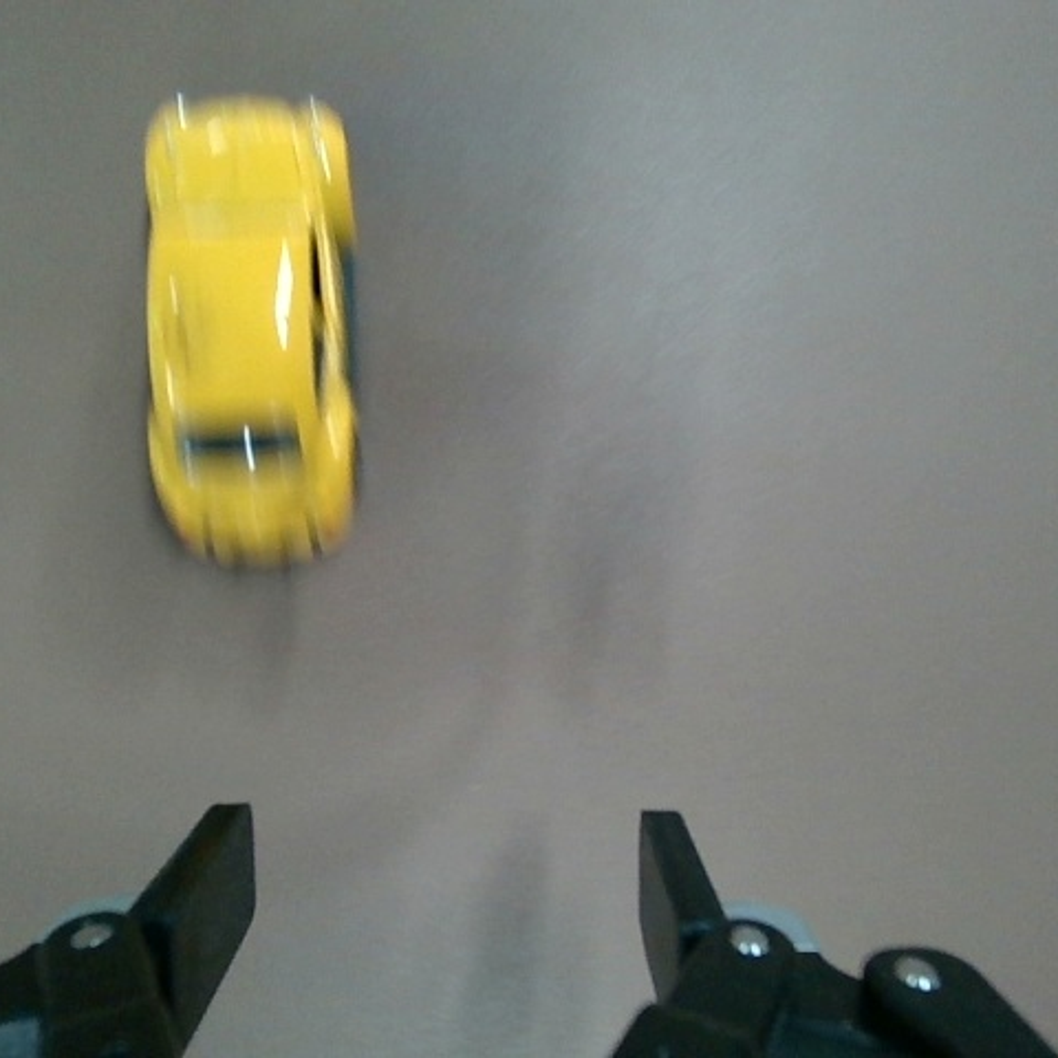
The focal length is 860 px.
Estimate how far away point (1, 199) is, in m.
0.215
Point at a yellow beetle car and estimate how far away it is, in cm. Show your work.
Position in the image: (245, 175)
Opposite edges: (147, 332), (346, 330)
Apparent span = sqrt((346 - 147)^2 + (332 - 330)^2) = 199 px
True span ≈ 4.1 cm
Distance from the camera = focal length * true span / apparent span = 860 * 4.1 / 199 = 17.7 cm
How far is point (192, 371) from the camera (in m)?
0.176
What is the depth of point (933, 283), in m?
0.234
